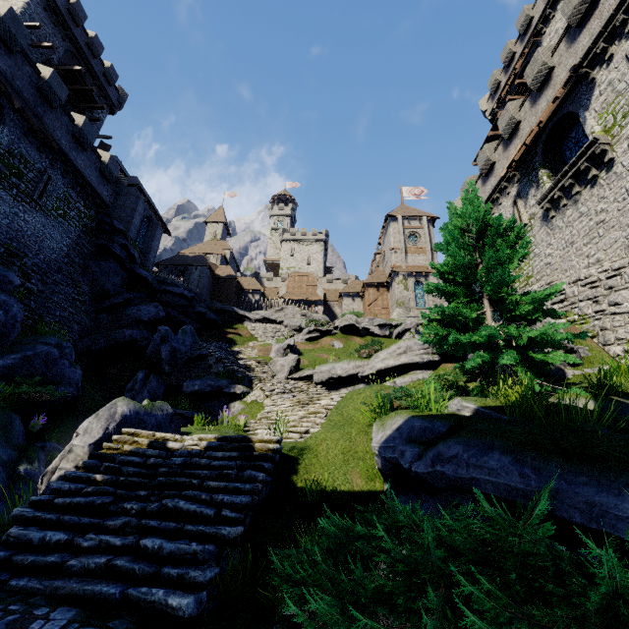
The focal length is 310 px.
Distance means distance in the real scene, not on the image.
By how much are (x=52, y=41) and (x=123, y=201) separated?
45.1 feet

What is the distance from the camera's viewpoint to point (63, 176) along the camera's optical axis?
70.1 ft

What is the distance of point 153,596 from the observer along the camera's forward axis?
378cm

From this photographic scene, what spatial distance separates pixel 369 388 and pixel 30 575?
9128mm

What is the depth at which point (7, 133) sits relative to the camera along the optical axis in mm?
17391

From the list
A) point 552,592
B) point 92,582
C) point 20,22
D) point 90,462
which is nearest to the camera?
point 552,592

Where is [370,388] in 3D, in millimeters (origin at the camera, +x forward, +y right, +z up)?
(11148, 1968, -2630)

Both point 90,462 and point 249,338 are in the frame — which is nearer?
point 90,462

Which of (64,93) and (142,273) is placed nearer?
(64,93)

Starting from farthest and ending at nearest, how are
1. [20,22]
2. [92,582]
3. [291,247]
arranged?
[291,247] > [20,22] > [92,582]

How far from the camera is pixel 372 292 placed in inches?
1663

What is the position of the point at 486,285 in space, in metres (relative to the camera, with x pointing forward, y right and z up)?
(8.98, 4.90, 0.83)

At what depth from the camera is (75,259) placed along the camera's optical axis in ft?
73.8

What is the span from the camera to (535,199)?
1881cm

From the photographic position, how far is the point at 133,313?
25.3 metres

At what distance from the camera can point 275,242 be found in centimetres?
7675

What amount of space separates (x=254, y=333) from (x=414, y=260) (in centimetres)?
2252

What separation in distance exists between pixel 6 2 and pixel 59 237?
2011 centimetres

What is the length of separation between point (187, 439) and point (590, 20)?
24348mm

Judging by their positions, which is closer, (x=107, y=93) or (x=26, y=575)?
(x=26, y=575)

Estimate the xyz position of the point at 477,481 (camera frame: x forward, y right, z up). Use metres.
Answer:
(3.93, 2.03, -2.08)

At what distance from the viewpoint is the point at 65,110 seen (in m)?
20.9

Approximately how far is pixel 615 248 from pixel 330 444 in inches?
591
